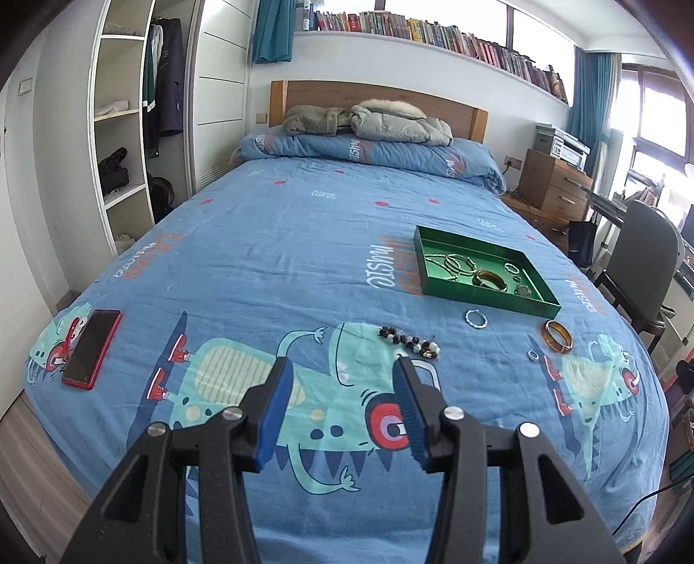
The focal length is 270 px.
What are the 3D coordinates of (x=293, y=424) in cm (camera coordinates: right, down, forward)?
(-5.2, 13.9, 25.1)

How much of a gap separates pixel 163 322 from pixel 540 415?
555 millimetres

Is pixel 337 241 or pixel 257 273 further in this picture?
pixel 337 241

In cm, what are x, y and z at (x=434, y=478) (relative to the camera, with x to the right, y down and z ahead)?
(9.3, 18.9, 21.2)

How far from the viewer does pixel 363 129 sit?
1.212 m

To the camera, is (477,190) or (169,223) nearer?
(169,223)

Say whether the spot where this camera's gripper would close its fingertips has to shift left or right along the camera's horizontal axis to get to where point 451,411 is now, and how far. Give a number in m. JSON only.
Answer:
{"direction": "right", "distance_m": 0.034}

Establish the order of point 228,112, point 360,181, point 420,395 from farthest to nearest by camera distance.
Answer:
point 228,112 > point 360,181 > point 420,395

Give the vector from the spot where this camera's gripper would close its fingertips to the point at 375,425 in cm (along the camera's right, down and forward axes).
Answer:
(3.5, 10.8, 12.7)

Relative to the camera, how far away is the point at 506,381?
30.1cm

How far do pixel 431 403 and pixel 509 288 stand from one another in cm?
50.5

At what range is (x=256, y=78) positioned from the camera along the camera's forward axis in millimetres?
1420

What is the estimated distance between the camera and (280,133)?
1.253 meters

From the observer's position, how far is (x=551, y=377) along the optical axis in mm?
302

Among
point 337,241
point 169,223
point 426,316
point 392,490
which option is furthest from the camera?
point 169,223

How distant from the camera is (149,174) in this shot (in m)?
1.064

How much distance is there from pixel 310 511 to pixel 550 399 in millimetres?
341

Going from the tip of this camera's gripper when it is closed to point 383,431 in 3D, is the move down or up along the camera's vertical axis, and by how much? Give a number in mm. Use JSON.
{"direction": "down", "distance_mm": 113}

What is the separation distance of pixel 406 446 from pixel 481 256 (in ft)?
1.596

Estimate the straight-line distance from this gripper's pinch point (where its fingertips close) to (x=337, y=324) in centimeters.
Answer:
23.3

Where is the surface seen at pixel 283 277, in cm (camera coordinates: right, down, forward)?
(-10.1, -2.5, 43.5)

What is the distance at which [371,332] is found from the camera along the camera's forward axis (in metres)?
0.357

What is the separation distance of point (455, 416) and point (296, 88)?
204.0 cm

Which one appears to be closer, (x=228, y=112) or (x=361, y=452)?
(x=361, y=452)

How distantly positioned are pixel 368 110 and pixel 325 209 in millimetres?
1014

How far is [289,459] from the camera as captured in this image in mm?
222

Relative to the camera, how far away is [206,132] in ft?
3.909
